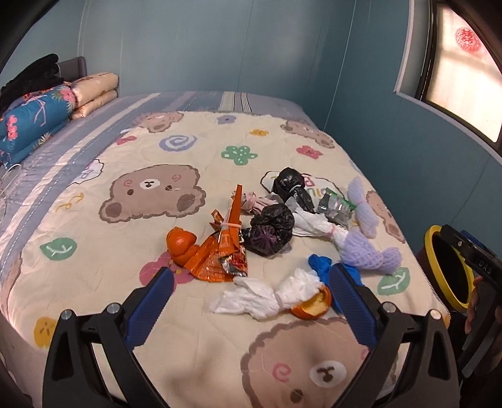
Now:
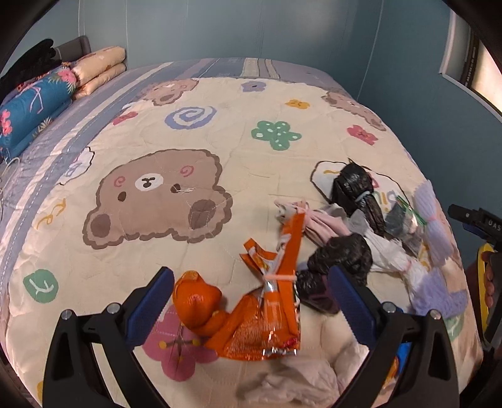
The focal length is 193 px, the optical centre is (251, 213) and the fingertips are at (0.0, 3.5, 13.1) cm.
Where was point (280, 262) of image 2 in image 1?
[229, 215]
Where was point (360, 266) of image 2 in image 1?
[283, 219]
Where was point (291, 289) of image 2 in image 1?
[237, 232]
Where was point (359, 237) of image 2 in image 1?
[282, 204]
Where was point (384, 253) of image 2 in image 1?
[309, 221]
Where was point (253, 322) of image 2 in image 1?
[214, 253]
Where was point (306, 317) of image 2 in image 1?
[252, 258]
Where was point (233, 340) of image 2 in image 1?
[203, 266]
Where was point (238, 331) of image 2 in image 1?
[206, 260]
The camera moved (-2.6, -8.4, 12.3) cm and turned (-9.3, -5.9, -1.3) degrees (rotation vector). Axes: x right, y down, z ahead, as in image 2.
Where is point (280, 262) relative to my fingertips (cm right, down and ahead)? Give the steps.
Match in image 1: (229, 215)
Lens distortion: small
Without the rotation = (229, 215) rotated by (9.3, 5.9, 1.3) degrees = (249, 183)
Shift in y = 183 − 262 = -79 px
Pixels from centre = 183 − 213 = -30 px
Depth = (focal length × move down − pixels from centre × move ahead) / shift = (193 × (-8.4) − (-30) × 12.3) / (-79) = (-1621.2 − (-369)) / (-79) = -1252.2 / (-79) = 15.9 cm
Right of the camera ≈ 2.5 cm
Down from the camera ≈ 4.2 cm
Offset = (right, down, depth) − fingertips = (2.5, 4.2, 15.9) − (0.0, 3.5, 13.1) = (2.5, 0.7, 2.8) cm
Between the fingers? no
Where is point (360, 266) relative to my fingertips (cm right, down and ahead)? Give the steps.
Match in image 1: (283, 219)
Lens distortion: too large to triangulate
Depth by eye ≈ 15.5 cm
Right of the camera ≈ 10.3 cm
Down from the camera ≈ 5.0 cm
Offset = (right, down, depth) − fingertips = (10.3, 5.0, 15.5) − (0.0, 3.5, 13.1) = (10.3, 1.5, 2.4) cm
Between the fingers? no
